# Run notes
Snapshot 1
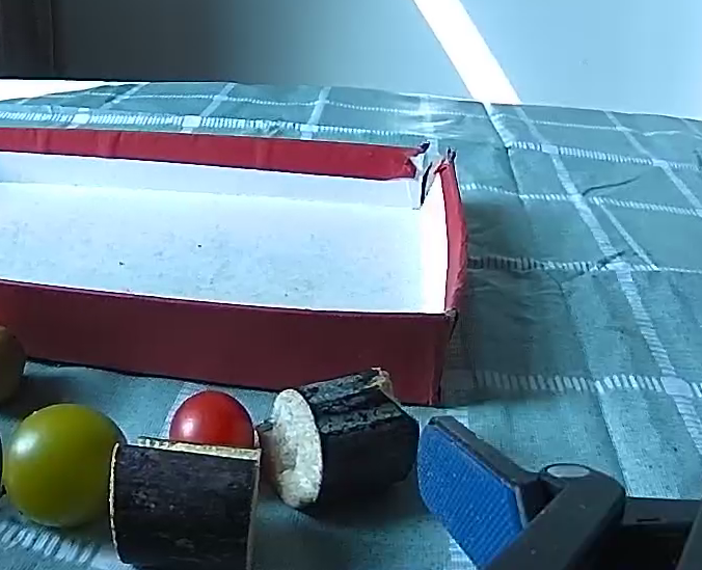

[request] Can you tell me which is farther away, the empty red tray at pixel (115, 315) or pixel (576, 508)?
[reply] The empty red tray at pixel (115, 315)
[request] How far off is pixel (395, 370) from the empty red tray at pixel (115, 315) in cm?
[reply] ~9.3 centimetres
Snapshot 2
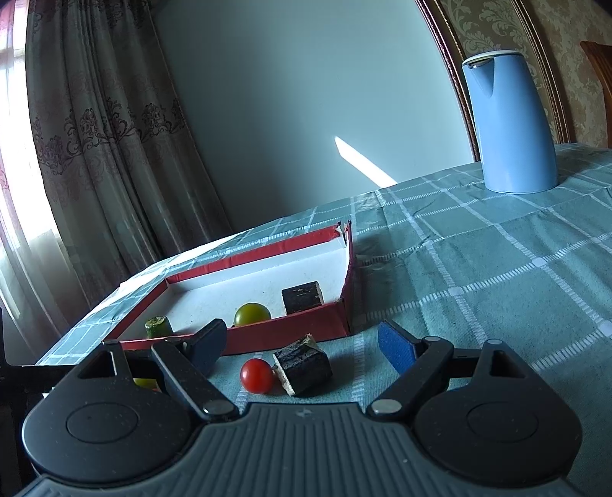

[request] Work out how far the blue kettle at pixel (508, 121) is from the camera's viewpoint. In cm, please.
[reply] ~30.3 centimetres
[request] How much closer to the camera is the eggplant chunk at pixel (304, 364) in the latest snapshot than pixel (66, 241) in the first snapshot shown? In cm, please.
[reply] 18.3 centimetres
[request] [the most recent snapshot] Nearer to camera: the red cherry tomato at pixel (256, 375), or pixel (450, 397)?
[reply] Pixel (450, 397)
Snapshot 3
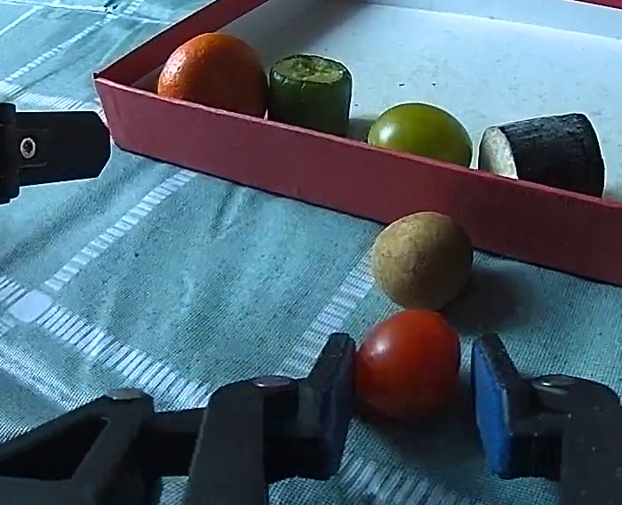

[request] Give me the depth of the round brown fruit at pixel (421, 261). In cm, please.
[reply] ~17.1 centimetres
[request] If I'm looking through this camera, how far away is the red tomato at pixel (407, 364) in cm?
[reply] ~12.9 centimetres
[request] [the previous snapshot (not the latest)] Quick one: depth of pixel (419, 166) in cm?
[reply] ~97.7 centimetres
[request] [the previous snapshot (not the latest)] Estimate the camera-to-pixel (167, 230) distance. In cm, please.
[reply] ~109.3 centimetres
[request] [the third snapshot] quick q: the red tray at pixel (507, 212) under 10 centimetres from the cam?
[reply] No
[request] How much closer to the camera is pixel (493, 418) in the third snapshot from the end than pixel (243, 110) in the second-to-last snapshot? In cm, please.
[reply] 90.2 centimetres
